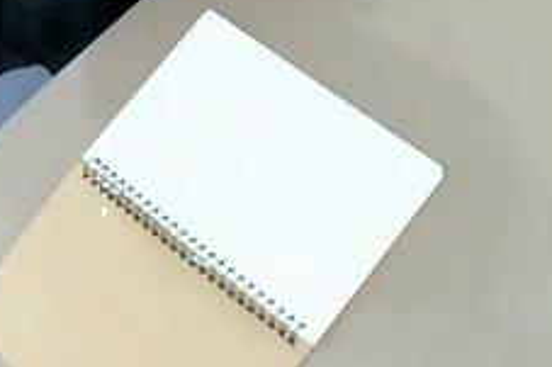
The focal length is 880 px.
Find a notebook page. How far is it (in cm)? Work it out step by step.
Pixel: (271, 171)
Opposite edges: (202, 246), (329, 92)
Apparent size = sqrt((329 - 202)**2 + (246 - 92)**2) = 200 px
True size ~ 13.3 cm
Distance = focal length * true size / apparent size = 880 * 13.3 / 200 = 58.5 cm
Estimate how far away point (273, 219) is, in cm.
56.5
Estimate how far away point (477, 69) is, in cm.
59.1
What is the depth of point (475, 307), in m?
0.536
